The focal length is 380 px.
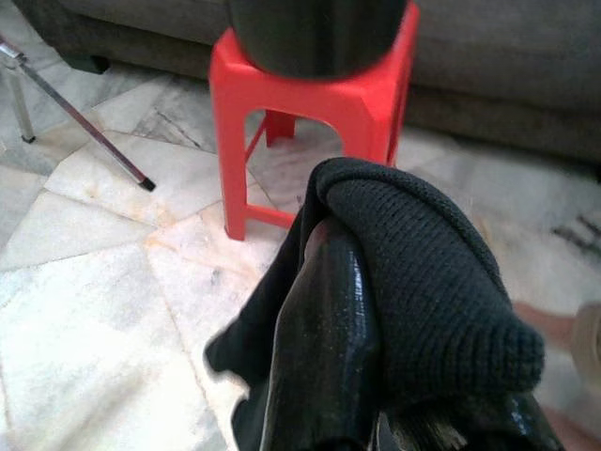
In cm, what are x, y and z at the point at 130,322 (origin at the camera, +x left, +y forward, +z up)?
(34.0, 74.7, -20.5)

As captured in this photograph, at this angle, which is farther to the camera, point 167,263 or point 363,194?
point 167,263

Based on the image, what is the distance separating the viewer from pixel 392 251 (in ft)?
0.19

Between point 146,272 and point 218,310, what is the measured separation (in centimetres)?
18.1

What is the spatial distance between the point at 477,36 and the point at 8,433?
1.06 metres

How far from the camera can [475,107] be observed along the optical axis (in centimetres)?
81.9

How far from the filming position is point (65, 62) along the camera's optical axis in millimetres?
1189

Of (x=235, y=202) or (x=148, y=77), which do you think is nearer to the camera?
(x=235, y=202)

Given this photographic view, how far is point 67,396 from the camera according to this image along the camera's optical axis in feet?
2.21

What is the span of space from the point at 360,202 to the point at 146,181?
92.3cm

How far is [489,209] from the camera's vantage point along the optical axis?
873mm

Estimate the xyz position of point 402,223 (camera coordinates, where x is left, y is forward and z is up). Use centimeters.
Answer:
(-1.6, 6.0, -0.1)

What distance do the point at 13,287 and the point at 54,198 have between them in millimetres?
226

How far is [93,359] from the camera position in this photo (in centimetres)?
71.0

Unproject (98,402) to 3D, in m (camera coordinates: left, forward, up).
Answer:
(0.362, 0.669, -0.326)

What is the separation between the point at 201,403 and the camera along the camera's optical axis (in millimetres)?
668

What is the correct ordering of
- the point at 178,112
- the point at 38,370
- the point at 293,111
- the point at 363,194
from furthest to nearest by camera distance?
the point at 178,112 > the point at 38,370 > the point at 293,111 > the point at 363,194

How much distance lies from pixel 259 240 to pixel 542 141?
2.213ft

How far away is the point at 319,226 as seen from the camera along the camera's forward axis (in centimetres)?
7.5

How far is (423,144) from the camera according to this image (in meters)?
0.98

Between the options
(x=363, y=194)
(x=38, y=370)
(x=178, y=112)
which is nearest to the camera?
(x=363, y=194)

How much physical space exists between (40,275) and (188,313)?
33.9 cm
